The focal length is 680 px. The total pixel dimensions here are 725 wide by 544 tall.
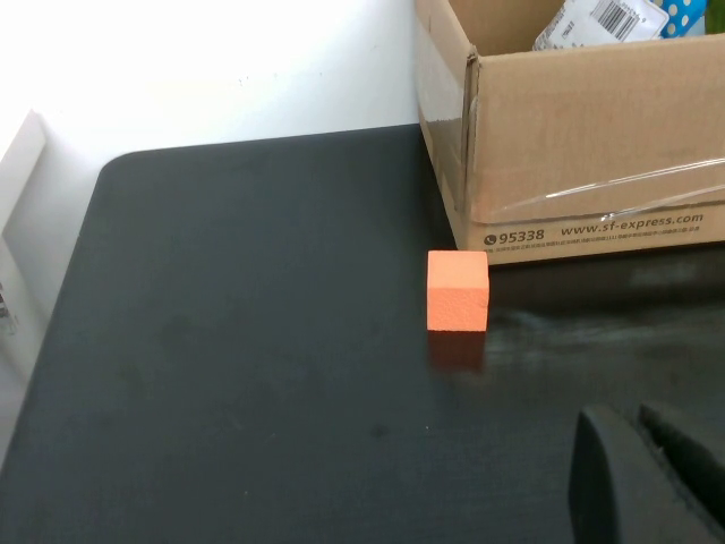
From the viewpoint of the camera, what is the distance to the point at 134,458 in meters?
0.36

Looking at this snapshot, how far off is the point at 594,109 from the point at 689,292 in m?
0.14

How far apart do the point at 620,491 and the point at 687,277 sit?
0.40m

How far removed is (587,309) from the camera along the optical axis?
422 millimetres

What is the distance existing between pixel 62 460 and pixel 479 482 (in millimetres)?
215

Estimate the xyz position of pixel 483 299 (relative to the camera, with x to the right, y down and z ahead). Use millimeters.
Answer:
(73, 11, 399)

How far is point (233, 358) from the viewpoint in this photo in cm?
40.9

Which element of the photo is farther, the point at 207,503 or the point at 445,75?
the point at 445,75

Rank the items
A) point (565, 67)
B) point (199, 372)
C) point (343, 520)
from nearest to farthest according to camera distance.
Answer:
point (343, 520)
point (565, 67)
point (199, 372)

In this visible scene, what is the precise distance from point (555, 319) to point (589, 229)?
0.07 m

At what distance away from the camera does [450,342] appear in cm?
40.8

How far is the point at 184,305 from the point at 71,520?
6.06 inches

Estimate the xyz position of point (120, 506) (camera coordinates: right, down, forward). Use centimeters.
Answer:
(-11.7, 11.0, 33.8)

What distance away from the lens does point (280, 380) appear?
0.39 m

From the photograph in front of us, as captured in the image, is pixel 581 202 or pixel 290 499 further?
pixel 581 202

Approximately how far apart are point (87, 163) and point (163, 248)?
17.3 centimetres

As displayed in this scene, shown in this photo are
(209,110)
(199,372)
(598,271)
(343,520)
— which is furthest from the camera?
(209,110)

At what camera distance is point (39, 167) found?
0.61 m

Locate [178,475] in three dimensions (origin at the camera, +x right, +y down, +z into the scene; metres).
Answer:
(-0.091, 0.099, 0.350)

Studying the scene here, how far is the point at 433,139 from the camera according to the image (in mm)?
523

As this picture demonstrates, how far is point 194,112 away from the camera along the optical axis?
1.939ft

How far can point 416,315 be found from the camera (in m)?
0.43

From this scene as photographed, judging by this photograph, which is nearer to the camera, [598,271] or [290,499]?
[290,499]
